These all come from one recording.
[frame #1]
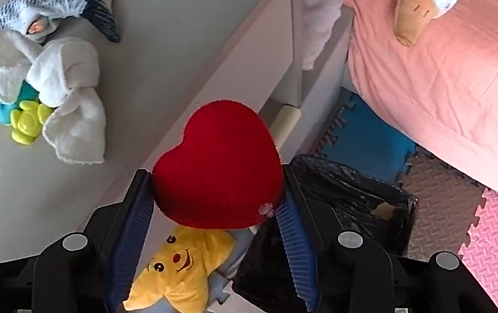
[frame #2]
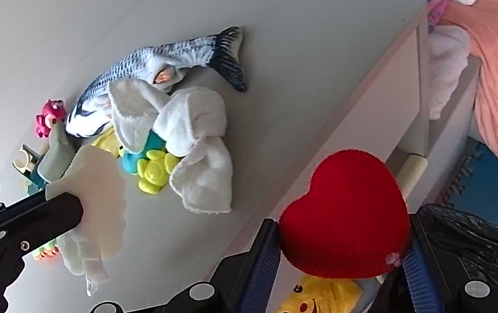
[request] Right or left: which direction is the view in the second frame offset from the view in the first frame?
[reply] left
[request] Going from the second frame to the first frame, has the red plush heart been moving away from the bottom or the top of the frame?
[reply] the bottom
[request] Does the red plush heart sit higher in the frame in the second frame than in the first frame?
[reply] no
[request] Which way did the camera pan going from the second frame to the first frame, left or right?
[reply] right
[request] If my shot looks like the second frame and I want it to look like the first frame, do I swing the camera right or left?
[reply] right
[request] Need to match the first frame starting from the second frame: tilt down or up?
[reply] down
